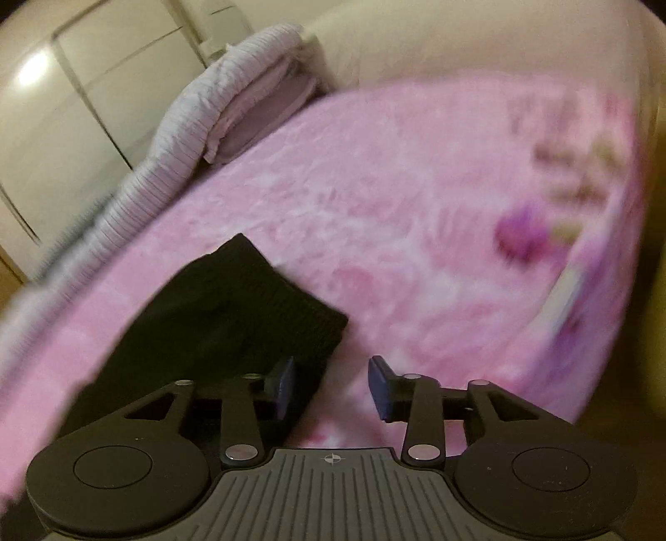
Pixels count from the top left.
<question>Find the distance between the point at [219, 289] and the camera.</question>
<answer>Approximately 20.5cm.</answer>
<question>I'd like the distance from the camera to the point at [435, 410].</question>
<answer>I'd say 7.4cm.</answer>
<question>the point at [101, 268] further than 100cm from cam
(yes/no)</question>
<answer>no</answer>
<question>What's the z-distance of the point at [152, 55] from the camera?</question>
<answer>130.0cm, roughly.</answer>
